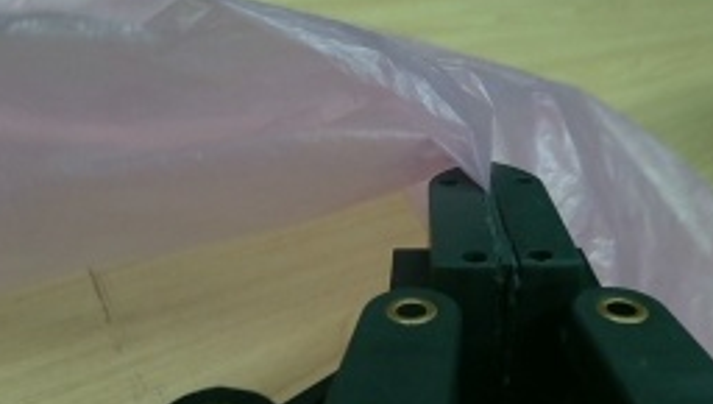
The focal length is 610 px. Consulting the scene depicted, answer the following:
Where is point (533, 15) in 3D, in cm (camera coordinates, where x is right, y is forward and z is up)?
(12.2, 40.5, 12.8)

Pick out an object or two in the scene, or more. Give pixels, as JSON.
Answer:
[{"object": "bag", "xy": [118, 137]}]

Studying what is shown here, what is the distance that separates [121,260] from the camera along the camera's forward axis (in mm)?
213

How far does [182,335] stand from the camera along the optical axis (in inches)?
7.80

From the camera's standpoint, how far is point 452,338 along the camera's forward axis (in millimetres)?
69

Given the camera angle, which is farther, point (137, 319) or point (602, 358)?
point (137, 319)

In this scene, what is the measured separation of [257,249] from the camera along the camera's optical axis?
227 mm

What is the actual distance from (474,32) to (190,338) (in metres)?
0.26

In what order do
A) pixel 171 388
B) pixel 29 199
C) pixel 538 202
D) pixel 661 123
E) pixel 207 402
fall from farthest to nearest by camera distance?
pixel 661 123 > pixel 29 199 > pixel 171 388 > pixel 538 202 > pixel 207 402

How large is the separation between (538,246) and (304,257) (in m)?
0.15

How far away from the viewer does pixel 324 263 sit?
0.23 metres

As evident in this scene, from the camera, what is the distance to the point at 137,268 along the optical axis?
212mm

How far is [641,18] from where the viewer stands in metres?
0.44

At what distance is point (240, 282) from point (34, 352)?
6.2 centimetres

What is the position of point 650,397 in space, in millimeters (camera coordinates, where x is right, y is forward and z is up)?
(29, 57, -20)

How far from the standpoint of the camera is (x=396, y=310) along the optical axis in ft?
0.25

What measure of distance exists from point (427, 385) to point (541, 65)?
33.5 centimetres

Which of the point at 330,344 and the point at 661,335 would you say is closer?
the point at 661,335
